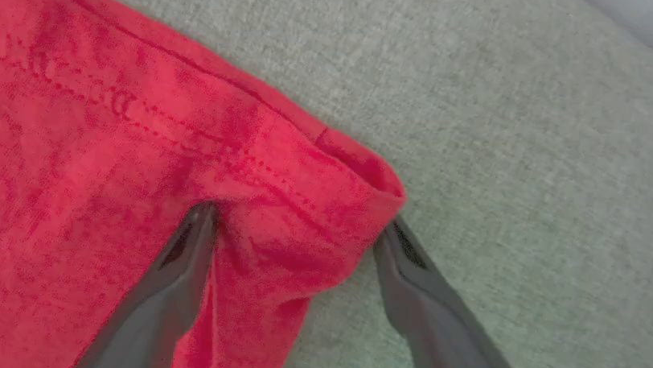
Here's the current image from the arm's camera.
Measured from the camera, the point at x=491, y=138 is 112mm away.
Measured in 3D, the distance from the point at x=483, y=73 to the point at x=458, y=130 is 18mm.
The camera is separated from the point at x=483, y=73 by 111mm.
